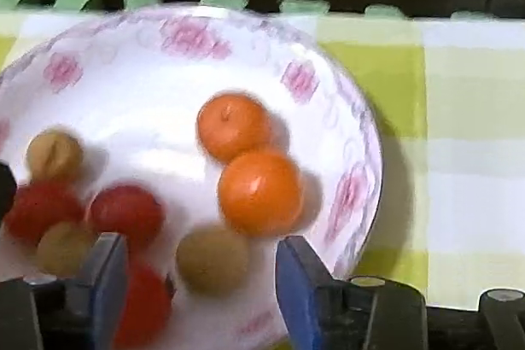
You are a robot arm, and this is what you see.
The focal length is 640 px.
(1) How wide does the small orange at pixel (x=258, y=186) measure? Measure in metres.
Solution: 0.032 m
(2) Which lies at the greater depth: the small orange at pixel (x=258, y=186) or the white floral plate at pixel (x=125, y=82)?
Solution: the white floral plate
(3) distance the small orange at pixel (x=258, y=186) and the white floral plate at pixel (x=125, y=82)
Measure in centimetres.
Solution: 10.5 cm
